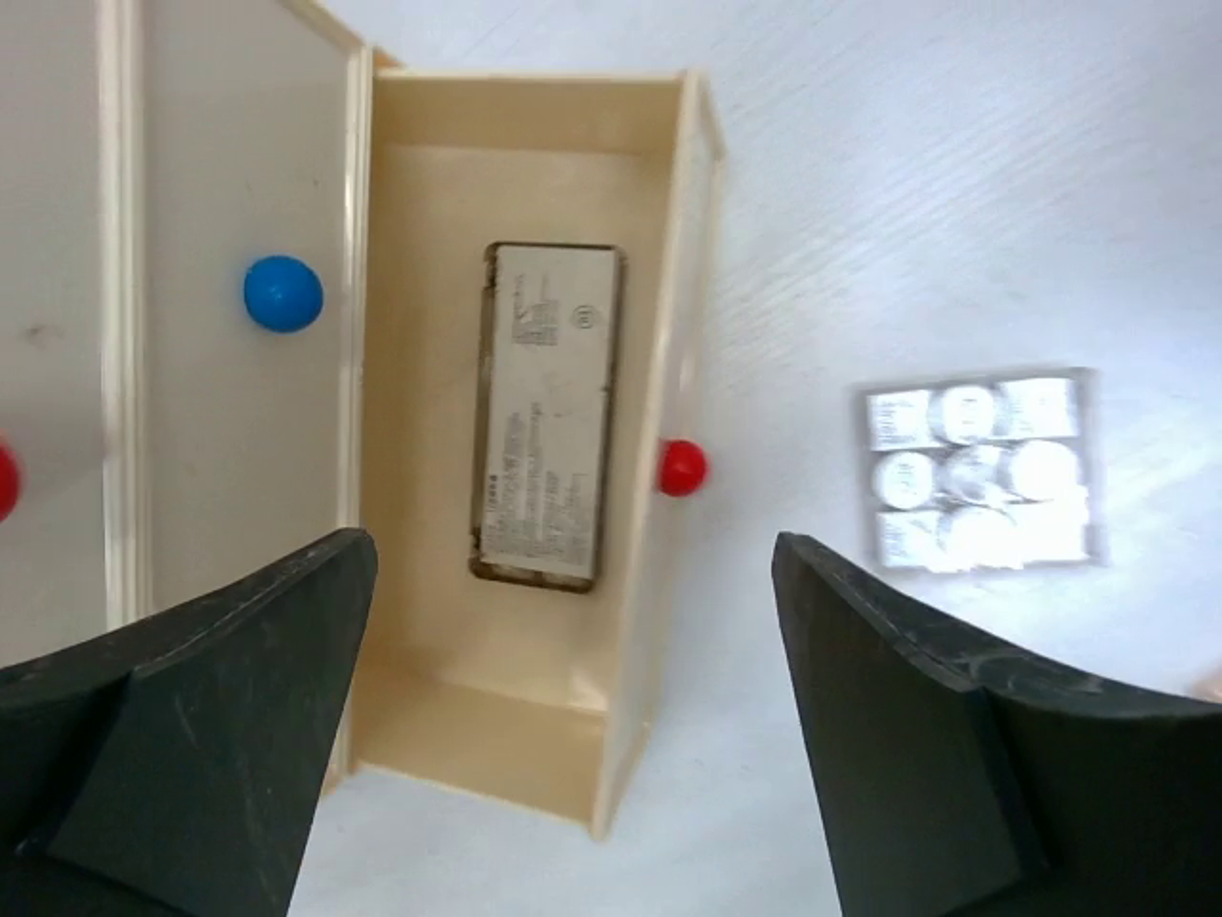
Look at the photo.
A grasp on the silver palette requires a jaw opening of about 7.1 cm.
